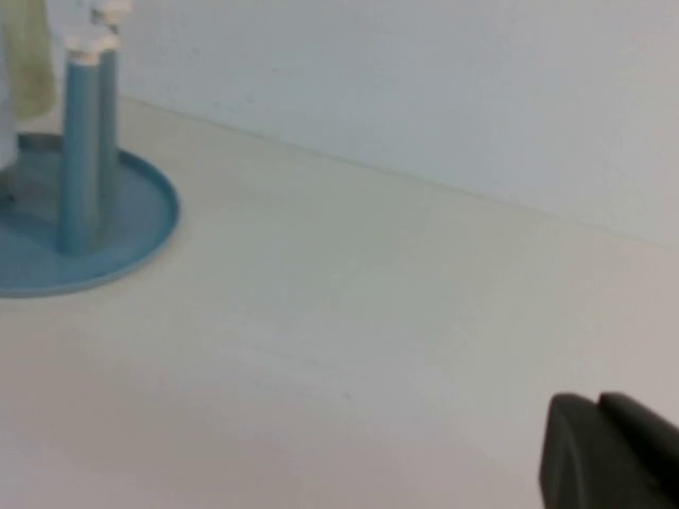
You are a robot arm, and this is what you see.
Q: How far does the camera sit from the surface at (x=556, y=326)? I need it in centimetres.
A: 46.9 cm
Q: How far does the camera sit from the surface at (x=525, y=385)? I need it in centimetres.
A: 40.9 cm
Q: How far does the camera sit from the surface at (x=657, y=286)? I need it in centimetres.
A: 54.7 cm
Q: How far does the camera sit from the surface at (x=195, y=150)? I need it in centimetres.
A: 55.3 cm
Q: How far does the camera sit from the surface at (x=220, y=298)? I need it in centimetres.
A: 40.6 cm
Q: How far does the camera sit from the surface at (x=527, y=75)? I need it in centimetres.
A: 56.0 cm
